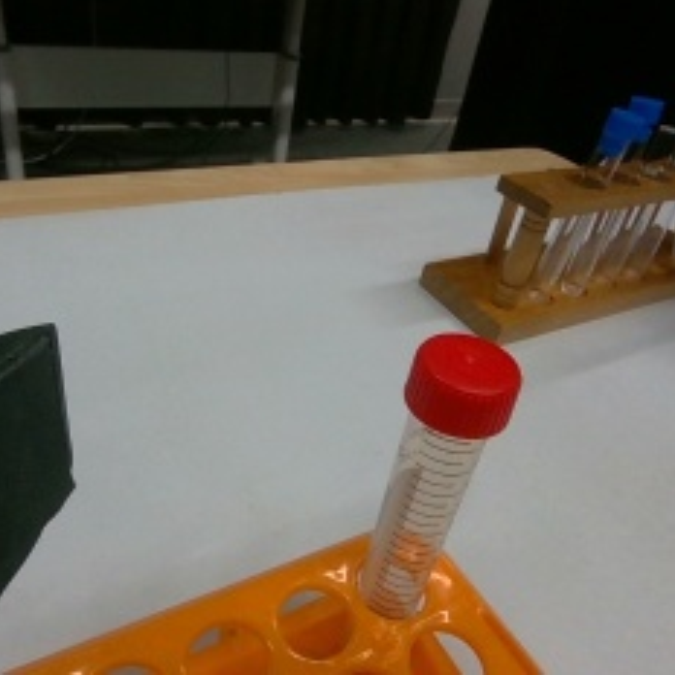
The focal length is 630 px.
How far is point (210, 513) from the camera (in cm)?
22.6
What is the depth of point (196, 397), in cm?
27.4
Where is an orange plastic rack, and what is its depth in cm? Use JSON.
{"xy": [289, 624], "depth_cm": 14.9}
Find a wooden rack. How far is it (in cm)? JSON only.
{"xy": [478, 283], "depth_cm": 36.5}
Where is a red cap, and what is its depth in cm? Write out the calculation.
Location: (464, 379)
Edge pixels: (414, 369), (513, 402)
Apparent size = √((513 - 414)² + (402 - 369)²) = 104 px
Actual size ≈ 1.9 cm
Distance from the camera = focal length · actual size / apparent size = 630 · 1.9 / 104 = 11.5 cm
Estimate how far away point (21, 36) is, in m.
1.677
